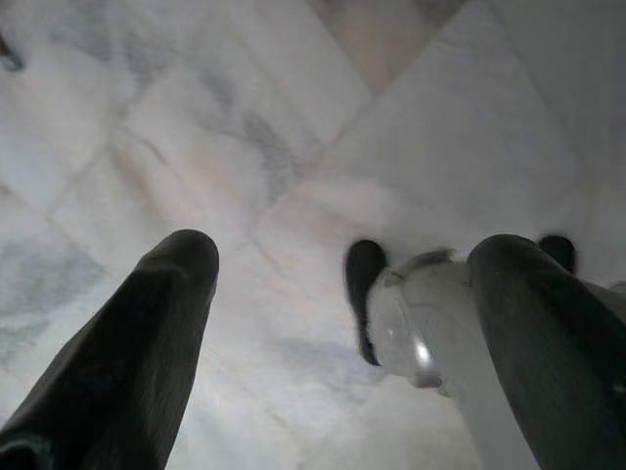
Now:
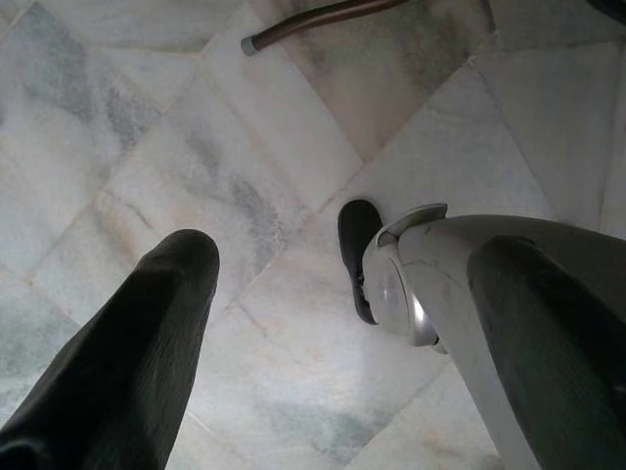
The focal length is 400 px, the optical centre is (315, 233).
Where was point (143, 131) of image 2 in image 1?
[159, 70]
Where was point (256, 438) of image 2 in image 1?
[268, 375]
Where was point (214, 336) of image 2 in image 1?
[227, 271]
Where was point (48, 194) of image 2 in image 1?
[68, 133]
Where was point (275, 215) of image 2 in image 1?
[287, 150]
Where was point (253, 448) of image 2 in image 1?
[265, 386]
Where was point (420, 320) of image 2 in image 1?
moved
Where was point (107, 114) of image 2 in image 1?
[125, 54]
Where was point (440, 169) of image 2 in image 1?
[450, 101]
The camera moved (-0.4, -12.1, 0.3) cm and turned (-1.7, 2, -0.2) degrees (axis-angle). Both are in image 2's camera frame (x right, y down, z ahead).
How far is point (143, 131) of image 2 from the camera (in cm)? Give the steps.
In image 1: (159, 70)
Lens distortion: small
Without the rotation = (159, 70) rotated by (1.7, -2, 0.2) degrees = (141, 53)
Parallax in y = 53 - 131 = -78 px
Pixels from centre = 53 - 233 = -180 px
Depth = (focal length * move down - pixels from centre * move ahead) / parallax = (400 * (-12.1) - (-180) * 0.3) / (-78) = (-4840 - (-54)) / (-78) = -4786 / (-78) = 61.4 cm
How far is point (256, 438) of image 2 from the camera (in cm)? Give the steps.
In image 1: (268, 375)
Lens distortion: small
Without the rotation = (268, 375) rotated by (1.7, -2, 0.2) degrees = (254, 362)
Parallax in y = 362 - 438 = -76 px
Pixels from centre = 362 - 233 = 129 px
Depth = (focal length * move down - pixels from centre * move ahead) / parallax = (400 * (-12.1) - 129 * 0.3) / (-76) = (-4840 - 38.7) / (-76) = -4878.7 / (-76) = 64.2 cm
